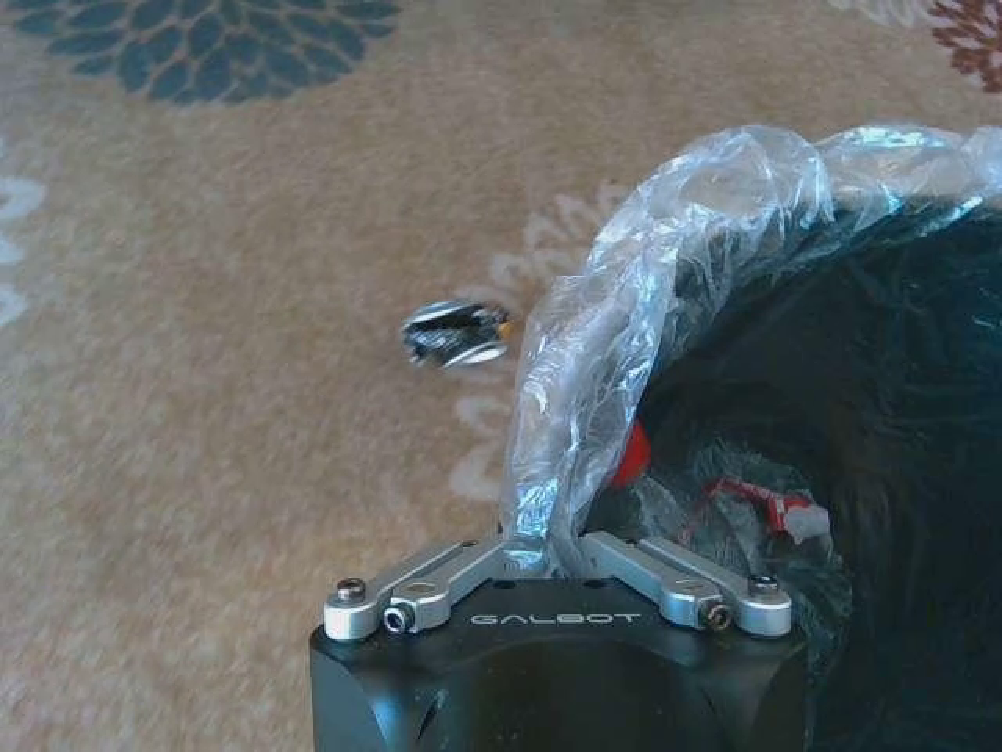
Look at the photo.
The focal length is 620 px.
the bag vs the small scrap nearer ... bag
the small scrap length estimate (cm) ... 7.9
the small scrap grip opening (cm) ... 4.7
